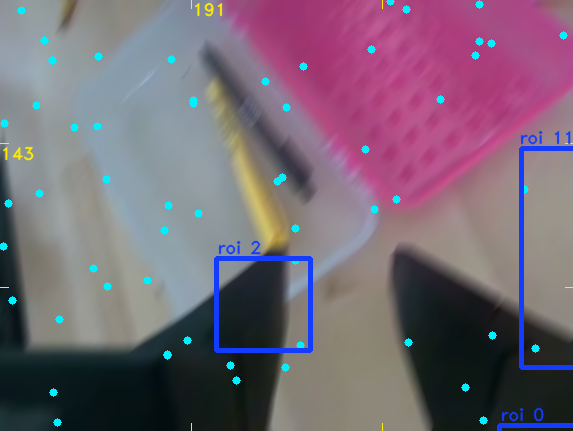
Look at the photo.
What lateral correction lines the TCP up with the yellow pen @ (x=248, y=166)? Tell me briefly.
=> Estimate: 1.9 in to the left.
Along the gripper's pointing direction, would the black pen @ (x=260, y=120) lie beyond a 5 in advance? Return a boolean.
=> True
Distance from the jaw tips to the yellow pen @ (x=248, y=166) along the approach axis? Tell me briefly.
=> Still 6.5 in.
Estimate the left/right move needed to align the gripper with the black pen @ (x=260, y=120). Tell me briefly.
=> About 1.6 in to the left.
